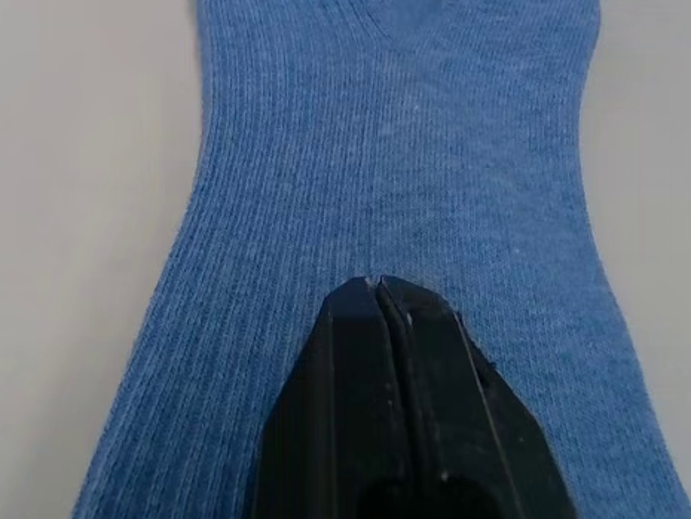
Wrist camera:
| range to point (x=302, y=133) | 12 cm |
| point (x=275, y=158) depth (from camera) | 12 cm |
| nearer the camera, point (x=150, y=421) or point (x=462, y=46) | point (x=150, y=421) |
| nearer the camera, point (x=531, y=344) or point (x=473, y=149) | point (x=531, y=344) |
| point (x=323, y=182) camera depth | 11 cm |
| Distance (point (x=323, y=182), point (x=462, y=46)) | 5 cm |
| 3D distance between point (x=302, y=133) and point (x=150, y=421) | 6 cm |
